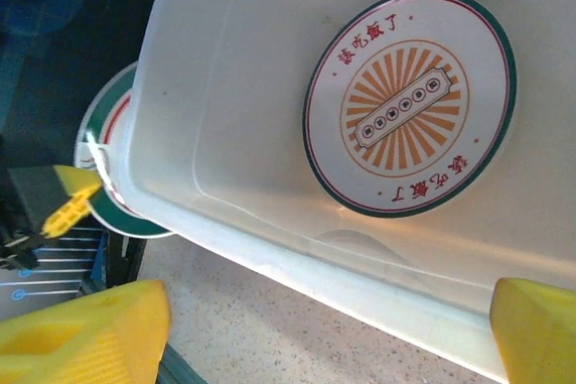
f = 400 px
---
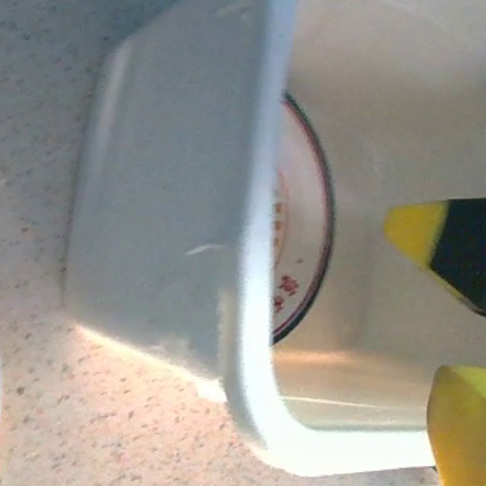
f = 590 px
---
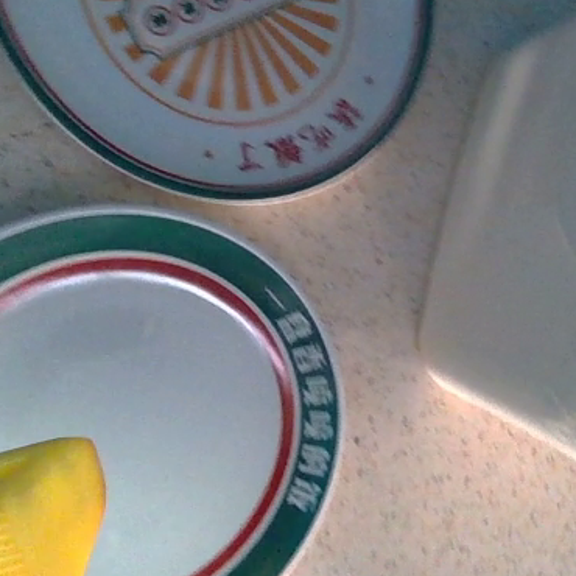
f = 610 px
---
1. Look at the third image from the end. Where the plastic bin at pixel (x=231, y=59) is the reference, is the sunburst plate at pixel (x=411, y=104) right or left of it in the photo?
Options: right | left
right
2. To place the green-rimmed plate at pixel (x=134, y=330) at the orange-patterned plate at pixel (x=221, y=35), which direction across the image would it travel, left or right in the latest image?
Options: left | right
right
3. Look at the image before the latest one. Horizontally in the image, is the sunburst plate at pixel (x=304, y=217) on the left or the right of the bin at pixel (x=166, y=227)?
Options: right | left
right
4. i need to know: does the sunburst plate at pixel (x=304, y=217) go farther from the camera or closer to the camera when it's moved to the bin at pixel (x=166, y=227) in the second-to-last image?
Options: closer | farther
closer
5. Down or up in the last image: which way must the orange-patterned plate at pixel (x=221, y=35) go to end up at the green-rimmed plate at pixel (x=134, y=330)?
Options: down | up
down
